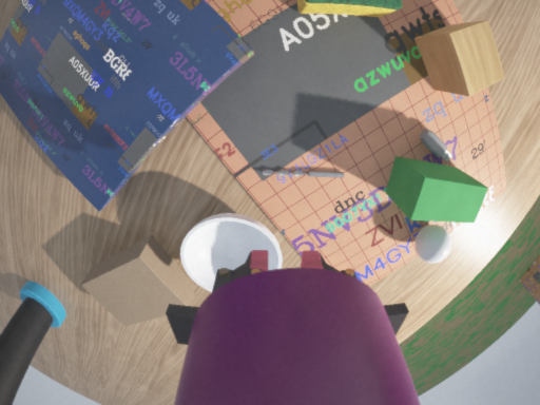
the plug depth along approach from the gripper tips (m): 0.08
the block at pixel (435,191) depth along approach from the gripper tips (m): 0.04
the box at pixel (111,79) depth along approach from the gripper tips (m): 0.05
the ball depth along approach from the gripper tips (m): 0.06
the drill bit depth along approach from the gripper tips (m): 0.08
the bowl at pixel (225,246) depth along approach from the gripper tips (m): 0.08
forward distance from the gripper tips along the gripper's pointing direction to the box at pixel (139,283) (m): 0.05
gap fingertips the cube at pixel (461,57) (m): 0.18
